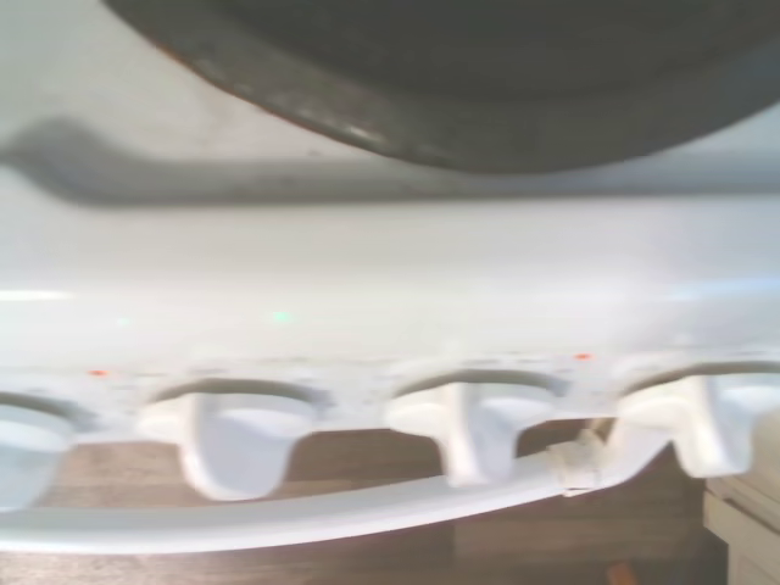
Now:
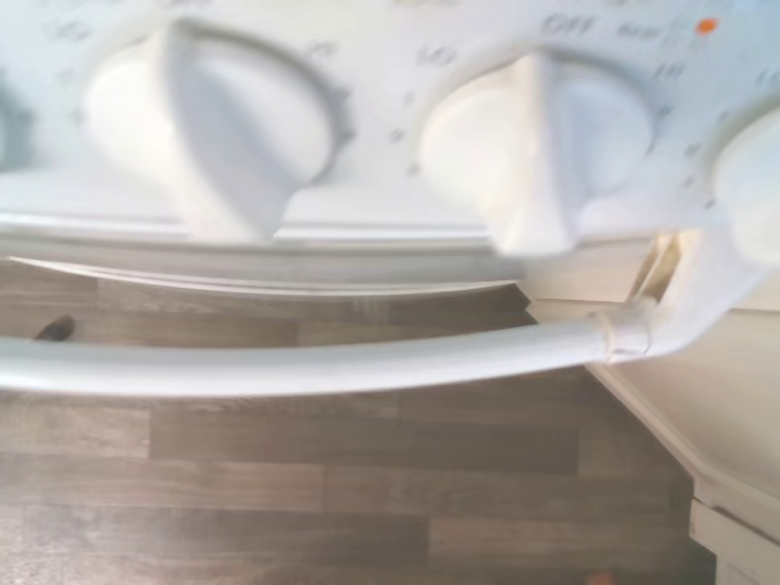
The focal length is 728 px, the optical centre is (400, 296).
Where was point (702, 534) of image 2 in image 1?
[714, 523]
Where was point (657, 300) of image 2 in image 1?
[603, 442]
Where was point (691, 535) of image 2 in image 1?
[705, 524]
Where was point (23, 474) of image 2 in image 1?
[75, 506]
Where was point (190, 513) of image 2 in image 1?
hidden
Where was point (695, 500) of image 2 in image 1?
[707, 491]
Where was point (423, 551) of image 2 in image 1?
[450, 554]
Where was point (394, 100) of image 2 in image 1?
[363, 391]
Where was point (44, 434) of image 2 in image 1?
[91, 468]
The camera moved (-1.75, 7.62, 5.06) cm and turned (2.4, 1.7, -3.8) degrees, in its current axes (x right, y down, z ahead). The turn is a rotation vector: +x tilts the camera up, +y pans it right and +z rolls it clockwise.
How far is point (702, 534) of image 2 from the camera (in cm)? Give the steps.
In image 1: (714, 523)
Lens distortion: small
Corrected for the turn = (714, 523) rotated by (-2.4, -1.7, 3.8) degrees = (676, 574)
Shift in y = 574 − 534 = 40 px
Pixels from centre = 574 − 296 = 278 px
Depth = (focal length × move down − pixels from centre × move ahead) ÷ shift = (728 × 7.62 − 278 × 5.06) ÷ 40 = (5547.36 − 1406.68) ÷ 40 = 4140.68 ÷ 40 = 103.5 cm
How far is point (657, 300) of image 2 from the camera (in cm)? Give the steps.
In image 1: (603, 442)
Lens distortion: small
Corrected for the turn = (603, 442) rotated by (-2.4, -1.7, 3.8) degrees = (571, 485)
Shift in y = 485 − 300 = 185 px
Pixels from centre = 485 − 296 = 189 px
Depth = (focal length × move down − pixels from centre × move ahead) ÷ shift = (728 × 7.62 − 189 × 5.06) ÷ 185 = (5547.36 − 956.34) ÷ 185 = 4591.02 ÷ 185 = 24.8 cm
